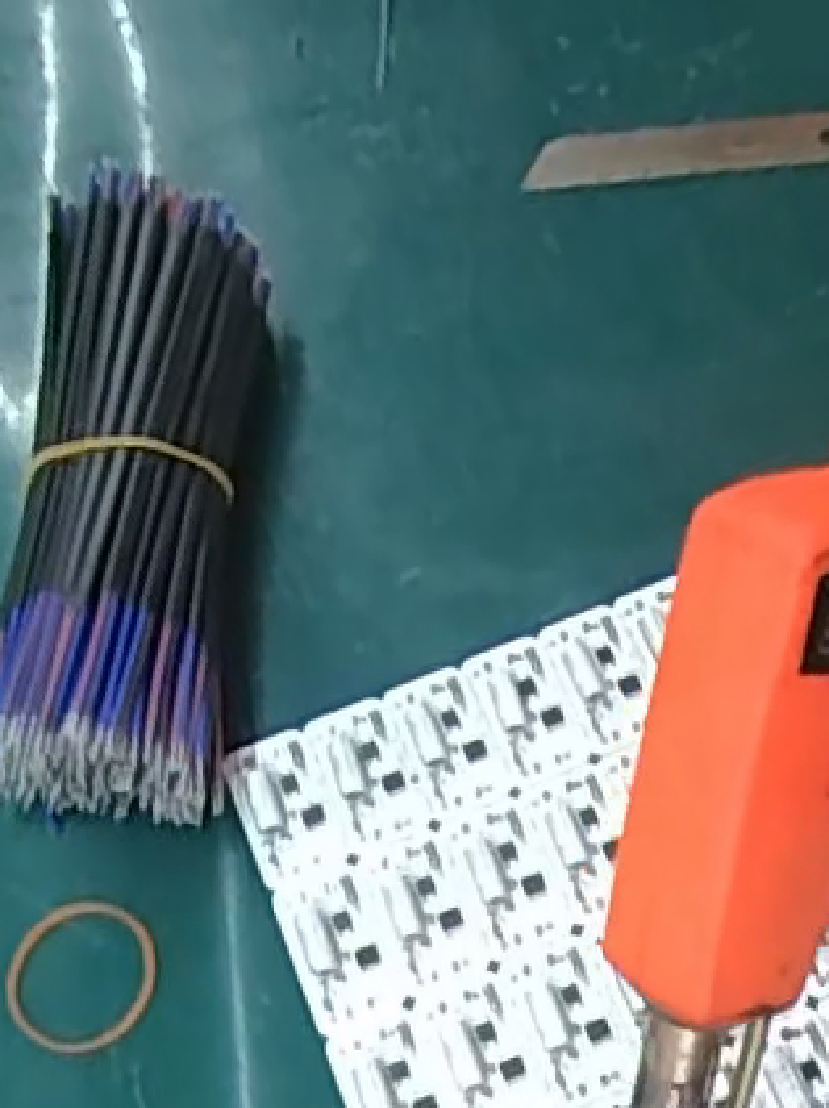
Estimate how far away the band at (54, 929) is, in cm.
32.5
